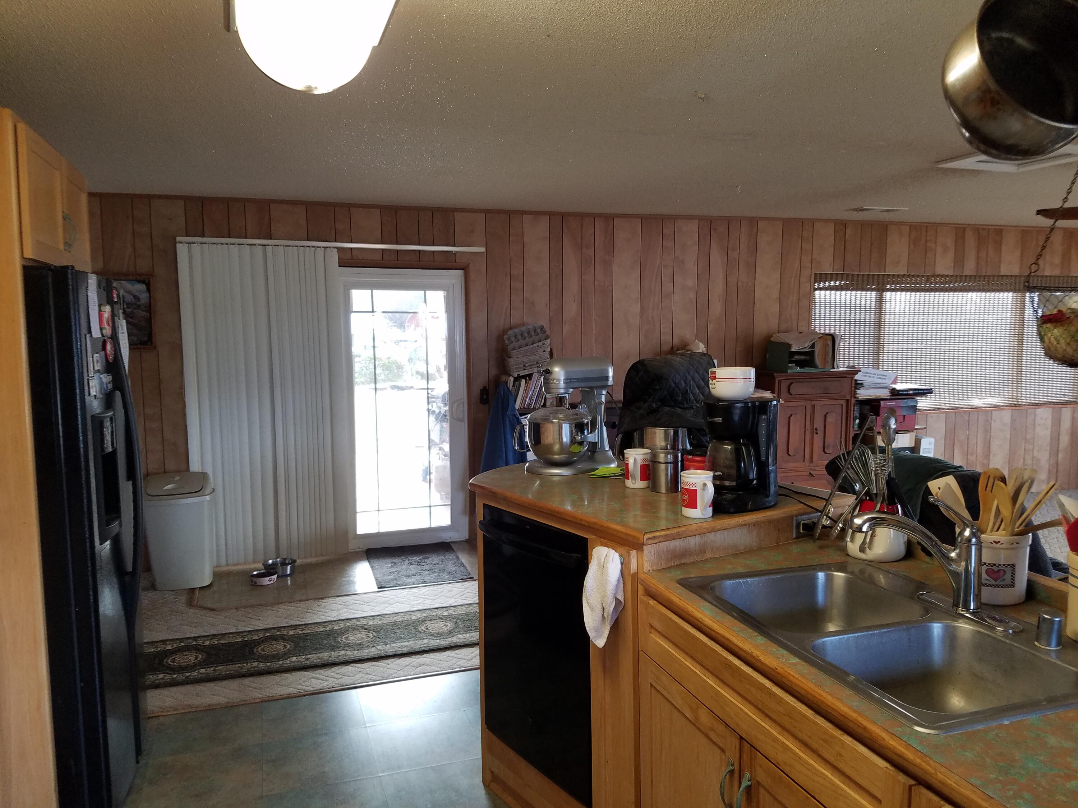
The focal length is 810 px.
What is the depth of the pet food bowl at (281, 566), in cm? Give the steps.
Edges: (262, 563), (296, 562)
Real size ~ 22.6 cm
Size in pixels = sqrt((296 - 262)**2 + (563 - 562)**2) = 34 px
Distance from the camera = focal length * real size / size in pixels = 810 * 22.6 / 34 = 538.4 cm
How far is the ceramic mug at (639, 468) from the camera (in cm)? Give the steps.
Edges: (637, 448), (637, 488)
Real size ~ 13.3 cm
Size in pixels = 488 - 448 = 40 px
Distance from the camera = focal length * real size / size in pixels = 810 * 13.3 / 40 = 269.3 cm
